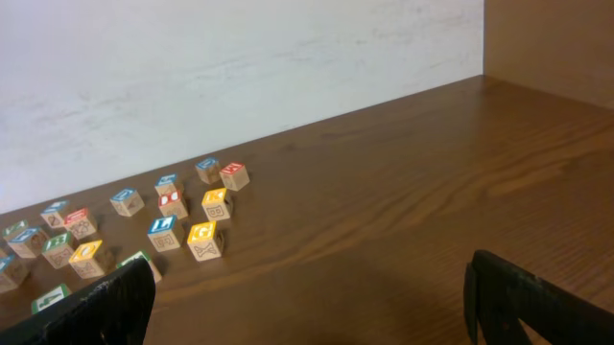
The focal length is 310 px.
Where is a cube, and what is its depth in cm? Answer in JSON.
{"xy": [165, 233], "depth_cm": 37.0}
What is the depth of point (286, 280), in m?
0.309
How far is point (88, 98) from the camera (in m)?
0.519
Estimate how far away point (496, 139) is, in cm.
45.0
